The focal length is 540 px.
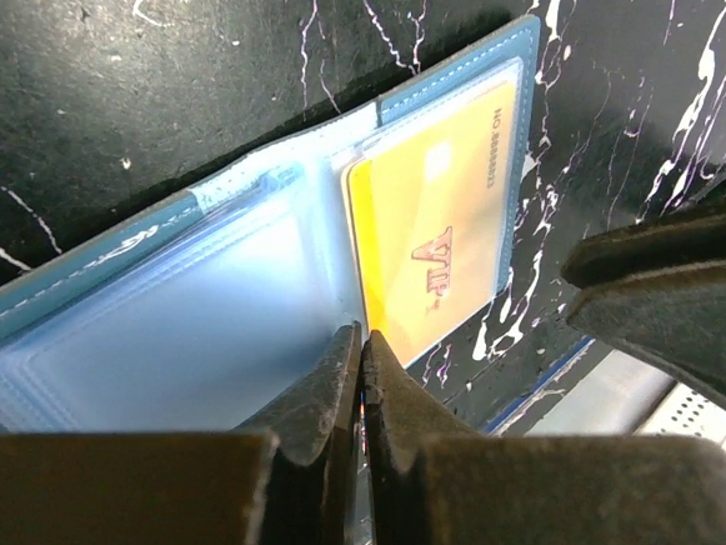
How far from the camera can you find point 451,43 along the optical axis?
130 mm

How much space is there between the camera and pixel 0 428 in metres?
0.101

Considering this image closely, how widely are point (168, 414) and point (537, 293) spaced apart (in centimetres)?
18.2

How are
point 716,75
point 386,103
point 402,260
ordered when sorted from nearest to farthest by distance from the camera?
point 386,103 < point 402,260 < point 716,75

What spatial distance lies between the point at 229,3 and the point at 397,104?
47 mm

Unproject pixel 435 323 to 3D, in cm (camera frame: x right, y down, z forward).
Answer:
(2.5, 1.8, 18.8)

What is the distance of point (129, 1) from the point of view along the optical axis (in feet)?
0.264

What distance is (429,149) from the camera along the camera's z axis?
0.453 ft

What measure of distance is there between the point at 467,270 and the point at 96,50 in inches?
5.24

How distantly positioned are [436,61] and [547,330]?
7.83 inches

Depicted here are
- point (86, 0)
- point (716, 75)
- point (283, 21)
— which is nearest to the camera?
point (86, 0)

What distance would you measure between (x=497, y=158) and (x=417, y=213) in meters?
0.034

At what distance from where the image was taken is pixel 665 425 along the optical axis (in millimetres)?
719

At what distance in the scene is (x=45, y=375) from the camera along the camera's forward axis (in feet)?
0.328

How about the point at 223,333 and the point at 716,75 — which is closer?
the point at 223,333

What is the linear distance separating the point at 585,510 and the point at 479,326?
0.659 ft

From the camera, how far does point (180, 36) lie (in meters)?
0.088

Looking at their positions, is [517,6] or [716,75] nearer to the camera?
[517,6]

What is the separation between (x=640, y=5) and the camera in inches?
7.09

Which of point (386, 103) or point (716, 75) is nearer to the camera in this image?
point (386, 103)

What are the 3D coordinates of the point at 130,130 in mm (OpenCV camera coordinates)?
(-39, -24, 90)

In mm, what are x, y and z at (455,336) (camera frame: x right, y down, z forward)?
(37, 26, 216)

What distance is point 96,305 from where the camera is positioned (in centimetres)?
10.0
